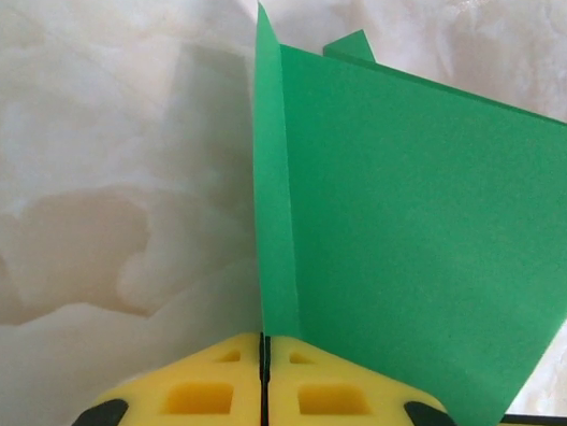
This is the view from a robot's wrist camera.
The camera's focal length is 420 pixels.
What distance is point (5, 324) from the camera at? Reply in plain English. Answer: 7.8 cm, roughly.
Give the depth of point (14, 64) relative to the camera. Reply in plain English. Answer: It's roughly 7.4 cm from the lens.
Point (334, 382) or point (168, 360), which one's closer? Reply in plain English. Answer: Point (334, 382) is closer to the camera.
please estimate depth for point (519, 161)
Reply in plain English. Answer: Roughly 10.5 cm from the viewpoint.
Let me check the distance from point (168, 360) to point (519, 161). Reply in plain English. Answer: Somewhere around 9.8 cm.
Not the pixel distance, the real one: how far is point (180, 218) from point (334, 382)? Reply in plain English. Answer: Roughly 5.0 cm in a straight line.
